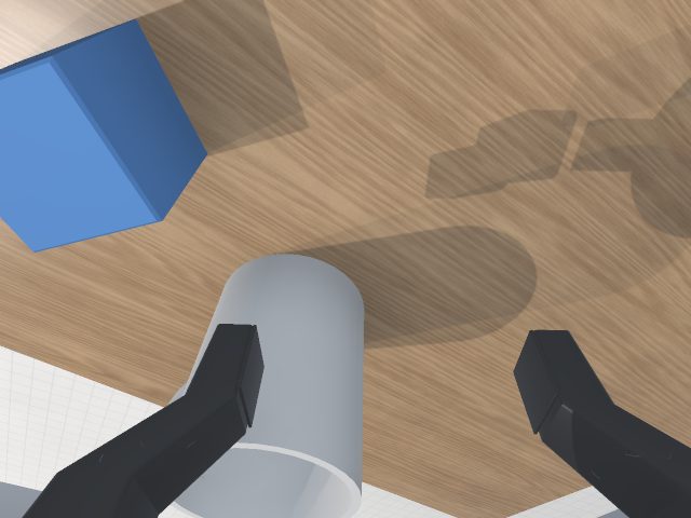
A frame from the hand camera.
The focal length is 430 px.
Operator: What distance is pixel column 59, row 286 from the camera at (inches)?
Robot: 7.9
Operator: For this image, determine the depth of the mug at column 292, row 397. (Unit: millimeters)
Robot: 130
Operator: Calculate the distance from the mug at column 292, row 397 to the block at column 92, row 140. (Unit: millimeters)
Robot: 88
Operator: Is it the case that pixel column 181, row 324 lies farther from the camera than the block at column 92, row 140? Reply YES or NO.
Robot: YES.
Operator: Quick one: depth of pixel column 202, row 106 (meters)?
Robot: 0.143
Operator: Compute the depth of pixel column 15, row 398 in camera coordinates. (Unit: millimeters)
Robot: 264
